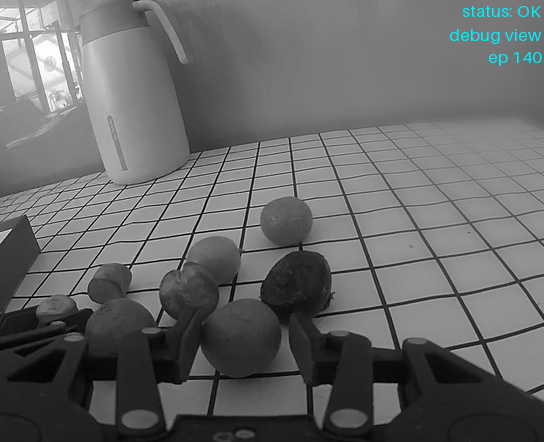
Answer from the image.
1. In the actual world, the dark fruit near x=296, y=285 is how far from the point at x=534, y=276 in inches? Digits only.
6.4
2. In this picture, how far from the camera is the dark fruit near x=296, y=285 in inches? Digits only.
7.4
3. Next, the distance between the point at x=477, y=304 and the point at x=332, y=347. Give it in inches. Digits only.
5.3
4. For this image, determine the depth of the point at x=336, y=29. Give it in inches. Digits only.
19.5
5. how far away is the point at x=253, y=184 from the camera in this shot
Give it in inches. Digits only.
15.7
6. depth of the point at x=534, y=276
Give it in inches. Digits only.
7.3
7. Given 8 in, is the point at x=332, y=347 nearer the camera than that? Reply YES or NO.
YES.
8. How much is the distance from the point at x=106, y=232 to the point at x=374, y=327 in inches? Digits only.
11.3
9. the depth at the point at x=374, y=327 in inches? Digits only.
7.2
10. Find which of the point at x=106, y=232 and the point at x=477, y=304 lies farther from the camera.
point at x=106, y=232
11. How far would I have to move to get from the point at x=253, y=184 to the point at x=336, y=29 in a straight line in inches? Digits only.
12.0
